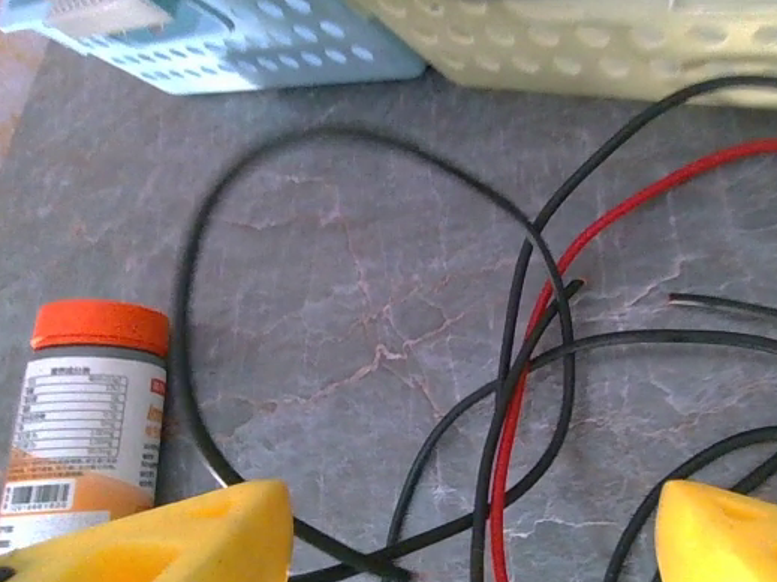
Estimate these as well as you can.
Query: Along the image's horizontal axis, which side of the blue basket near (192, 12) do the jaws fall on?
Result: right
Query: If the gripper moves 0.06 meters forward, will its fingertips overshoot the small orange-capped bottle near (83, 469)? Write 1 for yes and 0 for no.
Result: 0
Query: What camera-frame translation would place the small orange-capped bottle near (83, 469) exactly where the blue basket near (192, 12) is (left/right, up/down, forward/back)? A rough figure will do.
Result: 0.05 meters right, 0.17 meters up and 0.01 meters back
